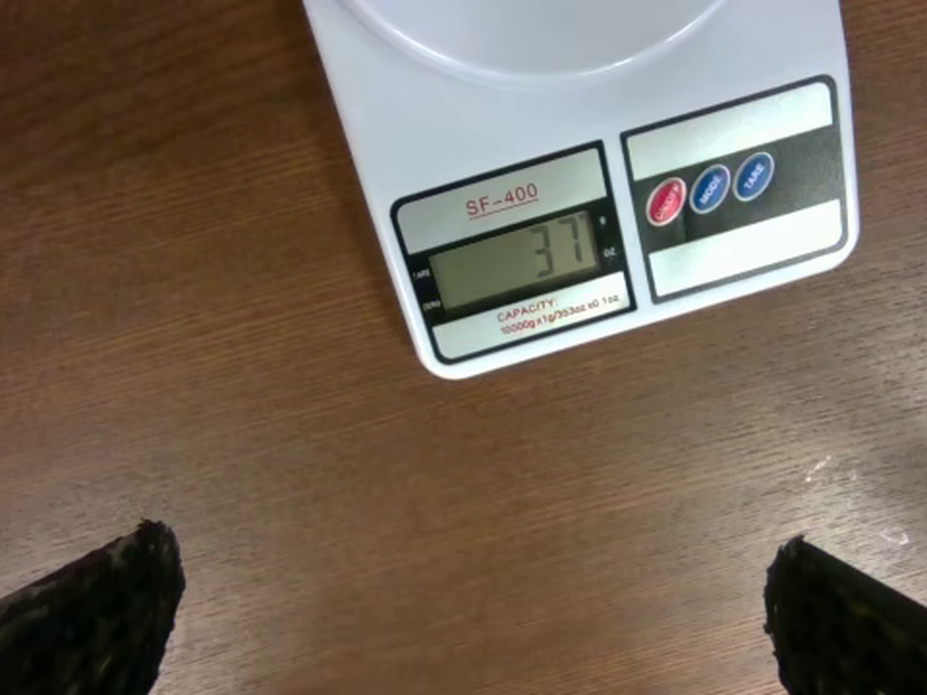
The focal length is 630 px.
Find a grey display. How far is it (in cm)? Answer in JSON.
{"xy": [543, 251], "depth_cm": 19.9}
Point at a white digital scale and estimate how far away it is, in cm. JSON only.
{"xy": [603, 141], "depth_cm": 19.0}
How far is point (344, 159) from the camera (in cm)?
20.8
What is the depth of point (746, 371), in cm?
22.9
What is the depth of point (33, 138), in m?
0.203
